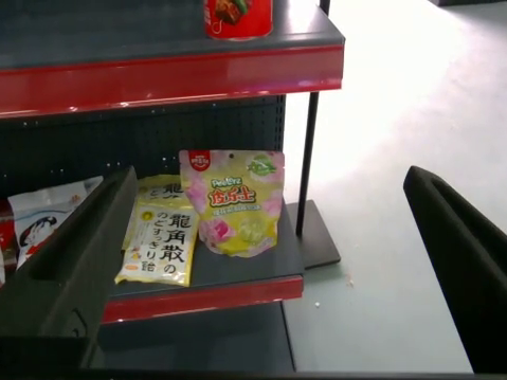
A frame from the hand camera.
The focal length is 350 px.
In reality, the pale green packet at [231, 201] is 15 centimeters wide.
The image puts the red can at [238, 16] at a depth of 30 centimeters.
